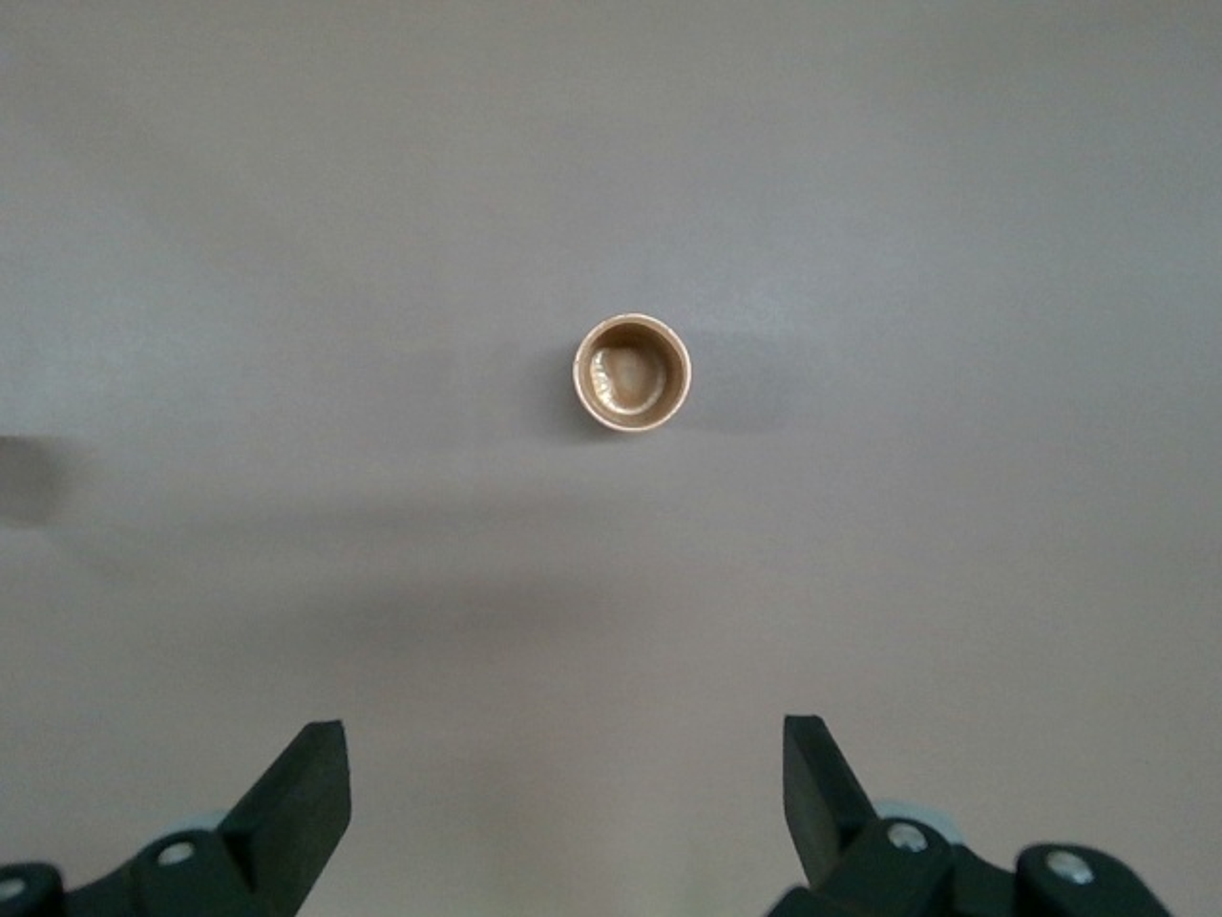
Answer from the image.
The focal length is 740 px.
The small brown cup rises 10 cm from the tabletop.
